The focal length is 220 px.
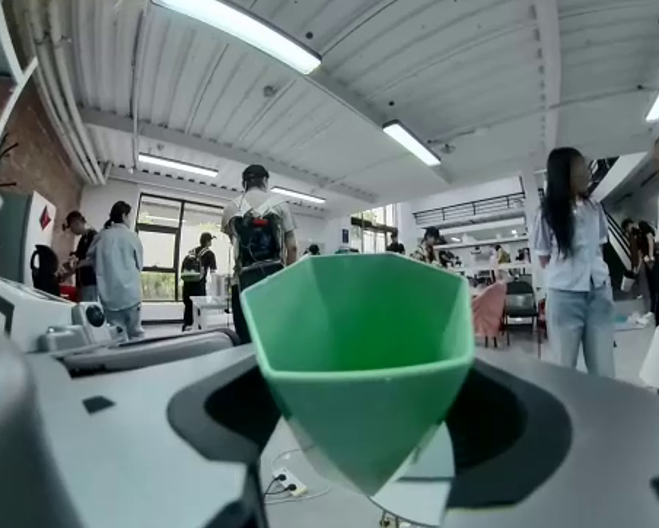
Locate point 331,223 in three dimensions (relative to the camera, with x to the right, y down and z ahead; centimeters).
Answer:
(5.0, -106.1, 578.3)

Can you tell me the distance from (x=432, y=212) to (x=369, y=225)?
1.89m

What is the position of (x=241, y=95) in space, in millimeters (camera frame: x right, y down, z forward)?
(-1034, -1815, 1972)

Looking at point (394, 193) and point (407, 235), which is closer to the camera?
point (394, 193)

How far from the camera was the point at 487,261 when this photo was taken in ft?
10.16

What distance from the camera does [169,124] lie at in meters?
2.35

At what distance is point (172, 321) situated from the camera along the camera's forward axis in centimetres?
419.1

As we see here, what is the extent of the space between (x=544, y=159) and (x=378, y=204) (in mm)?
3585

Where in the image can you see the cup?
[359, 352]

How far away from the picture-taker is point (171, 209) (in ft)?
14.47

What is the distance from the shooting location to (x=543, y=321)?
238.0 centimetres

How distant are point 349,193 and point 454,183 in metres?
2.26

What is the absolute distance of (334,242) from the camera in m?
5.79

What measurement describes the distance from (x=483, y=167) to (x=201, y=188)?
5894 millimetres

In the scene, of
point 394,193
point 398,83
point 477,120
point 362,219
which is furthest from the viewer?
point 362,219

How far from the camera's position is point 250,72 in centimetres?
164.9

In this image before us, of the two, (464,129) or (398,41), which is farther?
(464,129)

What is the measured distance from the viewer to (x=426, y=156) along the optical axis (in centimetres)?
250.8
